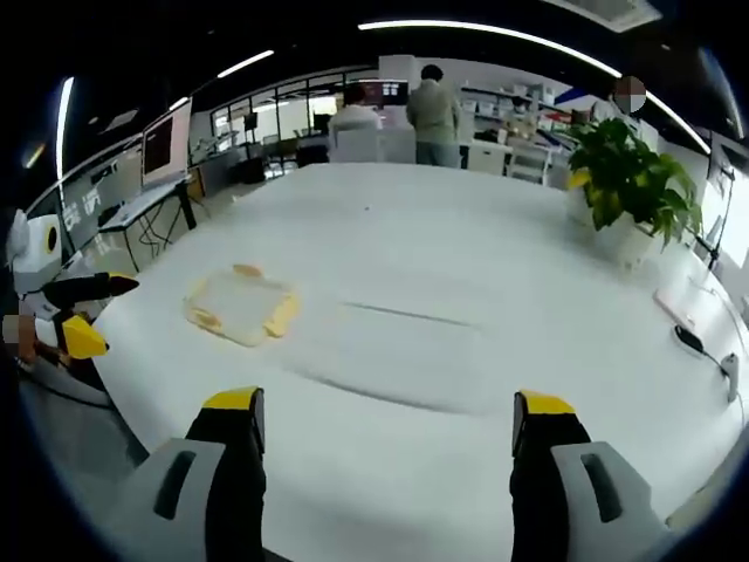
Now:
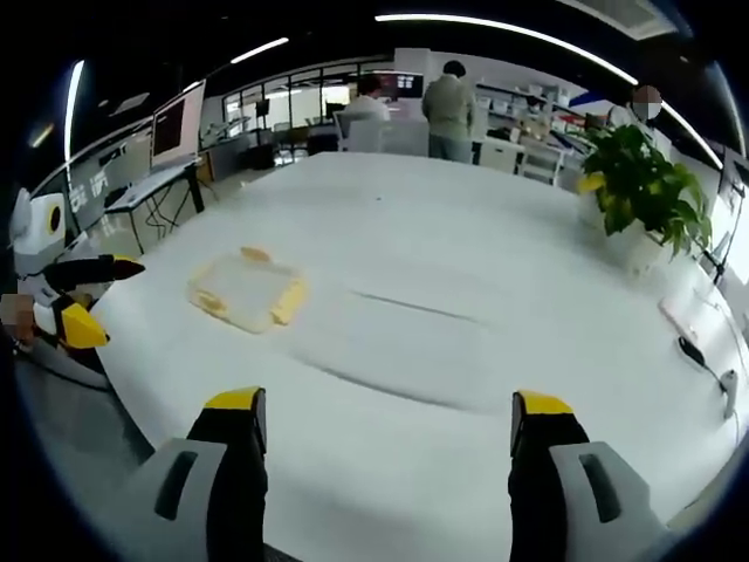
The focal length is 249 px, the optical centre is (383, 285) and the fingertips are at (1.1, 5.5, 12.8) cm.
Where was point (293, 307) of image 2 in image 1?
[286, 321]
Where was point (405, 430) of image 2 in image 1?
[404, 436]
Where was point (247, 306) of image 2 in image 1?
[241, 321]
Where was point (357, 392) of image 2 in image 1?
[355, 401]
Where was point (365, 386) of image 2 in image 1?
[362, 395]
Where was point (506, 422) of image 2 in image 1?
[505, 423]
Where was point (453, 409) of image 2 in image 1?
[452, 413]
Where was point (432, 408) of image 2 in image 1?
[431, 413]
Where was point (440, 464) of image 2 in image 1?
[439, 468]
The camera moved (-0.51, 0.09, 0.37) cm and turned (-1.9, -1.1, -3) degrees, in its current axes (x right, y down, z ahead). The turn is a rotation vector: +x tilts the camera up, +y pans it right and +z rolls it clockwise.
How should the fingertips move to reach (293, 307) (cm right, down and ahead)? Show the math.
Match in image 1: (286, 321)
Lens distortion: small
With the camera's turn undone = (286, 321) rotated by (1.9, 1.1, 3) degrees = (290, 307)
Parallax in x = 290 - 293 = -3 px, too small to triangulate
Depth by eye ≈ 28.0 cm
Right of the camera ≈ -10.6 cm
Down from the camera ≈ 2.7 cm
From the fingertips = (right, down, depth) - fingertips = (-10.6, 2.7, 28.0) - (1.1, 5.5, 12.8) = (-11.7, -2.8, 15.2) cm
Between the fingers? no
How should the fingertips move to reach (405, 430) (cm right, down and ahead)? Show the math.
Match in image 1: (404, 436)
Lens distortion: too large to triangulate
Depth by eye ≈ 17.6 cm
Right of the camera ≈ 1.8 cm
Down from the camera ≈ 11.8 cm
From the fingertips = (right, down, depth) - fingertips = (1.8, 11.8, 17.6) - (1.1, 5.5, 12.8) = (0.7, 6.3, 4.8) cm
Between the fingers? no
